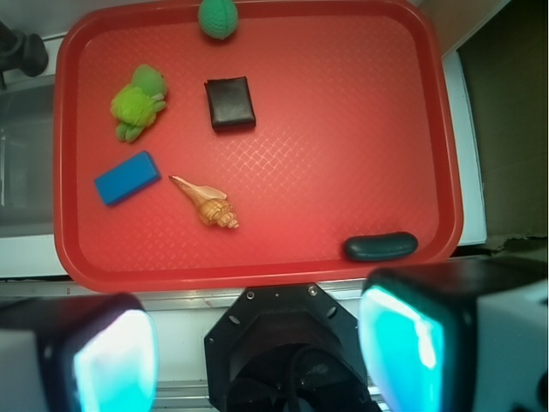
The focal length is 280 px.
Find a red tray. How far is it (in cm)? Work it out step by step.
Pixel: (412, 103)
Opposite edges: (54, 150), (452, 133)
Span in pixels = √((452 - 54)² + (150 - 133)²) = 398 px
Physical span ≈ 40.9 cm
Depth = focal length × physical span / span in pixels = 280 × 40.9 / 398 = 28.8 cm
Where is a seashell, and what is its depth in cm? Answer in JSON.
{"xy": [207, 203], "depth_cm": 25.5}
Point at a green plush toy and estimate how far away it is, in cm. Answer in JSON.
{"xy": [138, 102], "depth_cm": 25.9}
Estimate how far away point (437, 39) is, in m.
0.297
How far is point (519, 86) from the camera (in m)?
0.246
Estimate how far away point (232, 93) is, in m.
0.268
